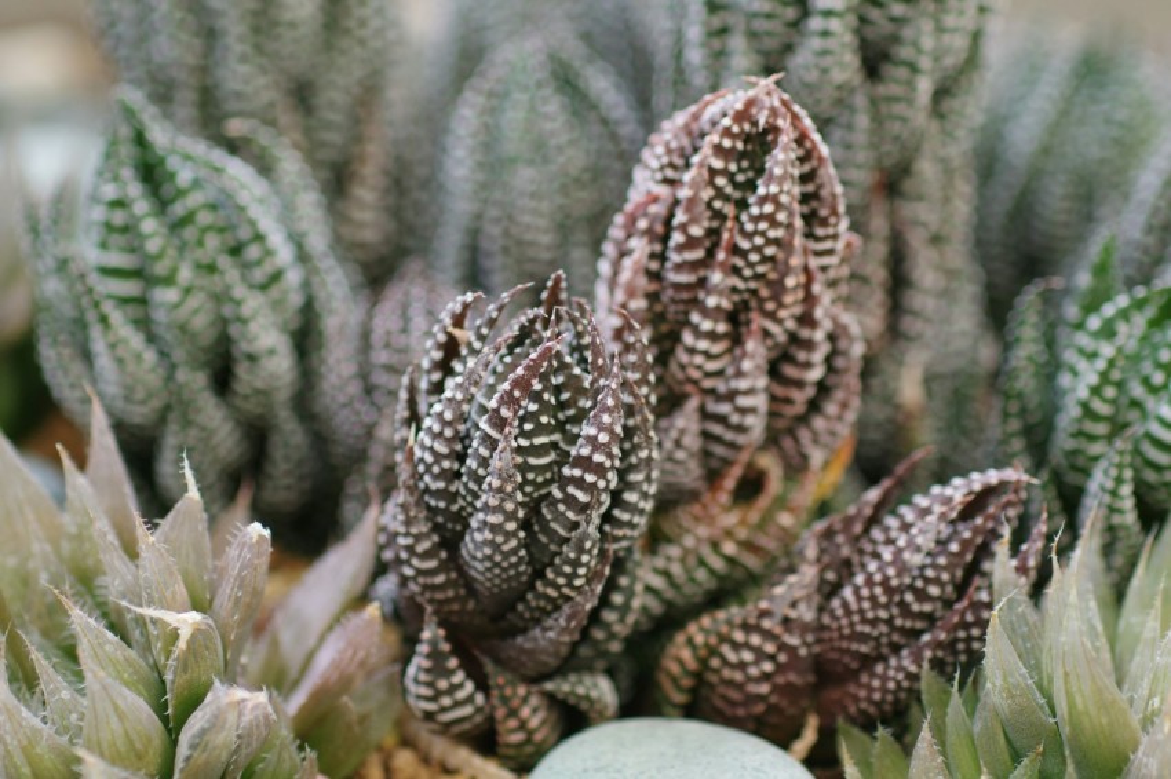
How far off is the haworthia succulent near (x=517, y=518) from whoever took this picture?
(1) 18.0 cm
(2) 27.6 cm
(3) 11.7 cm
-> 2
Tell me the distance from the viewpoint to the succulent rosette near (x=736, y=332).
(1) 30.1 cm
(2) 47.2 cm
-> 1
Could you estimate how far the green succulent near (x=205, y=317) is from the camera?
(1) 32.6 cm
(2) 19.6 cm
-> 1
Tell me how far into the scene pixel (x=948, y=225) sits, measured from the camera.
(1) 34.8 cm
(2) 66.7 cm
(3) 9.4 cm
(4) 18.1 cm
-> 1
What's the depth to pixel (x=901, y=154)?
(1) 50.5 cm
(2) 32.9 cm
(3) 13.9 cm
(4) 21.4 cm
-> 2
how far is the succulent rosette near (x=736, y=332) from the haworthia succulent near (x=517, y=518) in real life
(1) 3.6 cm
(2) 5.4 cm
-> 2
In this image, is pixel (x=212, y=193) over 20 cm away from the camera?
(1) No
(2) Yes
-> 2
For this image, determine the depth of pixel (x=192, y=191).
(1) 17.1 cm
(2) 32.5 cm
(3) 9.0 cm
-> 2
